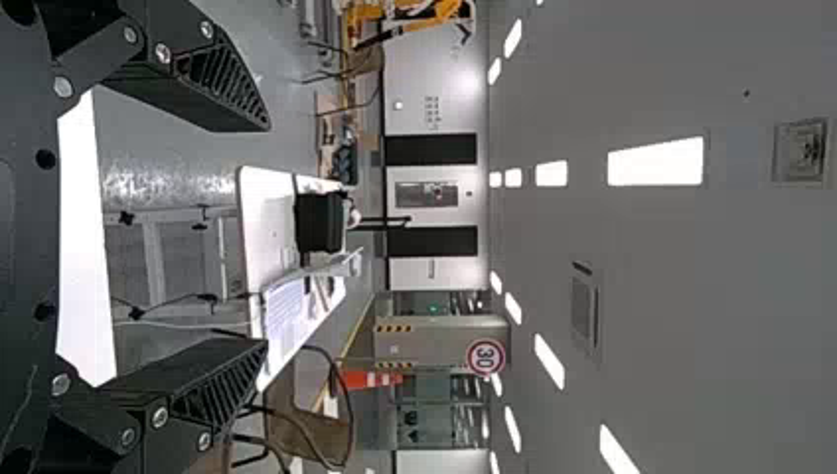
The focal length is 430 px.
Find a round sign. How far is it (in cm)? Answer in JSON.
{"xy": [486, 350], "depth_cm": 522.6}
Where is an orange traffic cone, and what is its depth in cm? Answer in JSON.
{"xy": [362, 380], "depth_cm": 482.0}
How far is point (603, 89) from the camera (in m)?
3.669
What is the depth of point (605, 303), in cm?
374.1
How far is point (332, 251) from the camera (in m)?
1.489
